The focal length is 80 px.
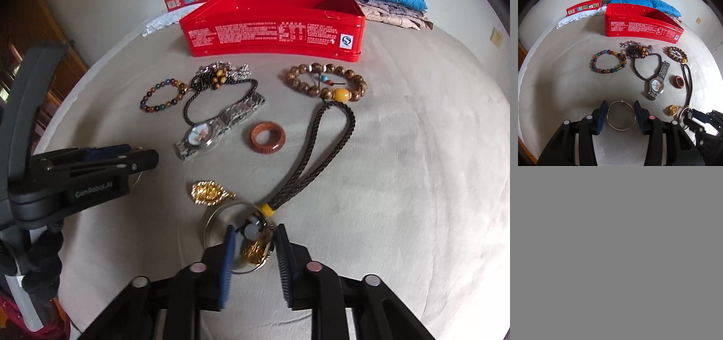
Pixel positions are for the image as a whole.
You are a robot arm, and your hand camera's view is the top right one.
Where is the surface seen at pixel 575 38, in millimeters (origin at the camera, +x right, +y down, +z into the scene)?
(-143, -144, 188)

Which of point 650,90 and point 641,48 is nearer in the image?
point 650,90

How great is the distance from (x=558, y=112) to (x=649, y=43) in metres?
0.27

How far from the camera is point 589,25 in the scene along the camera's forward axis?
0.22 meters

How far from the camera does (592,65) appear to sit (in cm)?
14.2

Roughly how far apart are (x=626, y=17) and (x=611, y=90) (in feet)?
0.56

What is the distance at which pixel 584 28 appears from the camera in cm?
21.2

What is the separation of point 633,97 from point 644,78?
0.134ft

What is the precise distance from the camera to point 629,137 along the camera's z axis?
0.10 m

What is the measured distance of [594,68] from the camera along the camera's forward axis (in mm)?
141

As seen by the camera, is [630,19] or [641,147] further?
[630,19]

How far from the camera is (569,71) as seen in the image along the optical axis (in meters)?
0.14

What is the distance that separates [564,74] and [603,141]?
15.3cm

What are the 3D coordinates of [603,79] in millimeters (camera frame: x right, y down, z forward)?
(-31, -9, 137)

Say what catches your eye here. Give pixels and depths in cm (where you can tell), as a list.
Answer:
- silver bangle [621,115]
- open red tin [641,27]: 16.2 cm
- bed [562,76]: 13.6 cm

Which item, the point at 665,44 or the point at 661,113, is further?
the point at 665,44

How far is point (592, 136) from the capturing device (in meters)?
0.10

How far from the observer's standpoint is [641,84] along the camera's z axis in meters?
0.14
